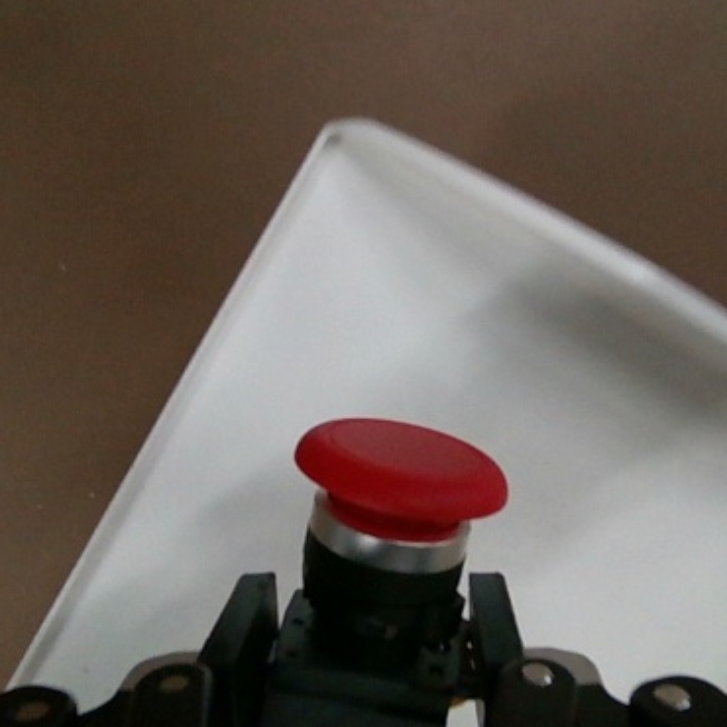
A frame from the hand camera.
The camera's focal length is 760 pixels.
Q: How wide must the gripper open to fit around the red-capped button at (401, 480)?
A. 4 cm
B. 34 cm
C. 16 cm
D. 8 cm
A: A
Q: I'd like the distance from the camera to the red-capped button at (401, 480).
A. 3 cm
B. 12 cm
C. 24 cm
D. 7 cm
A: B
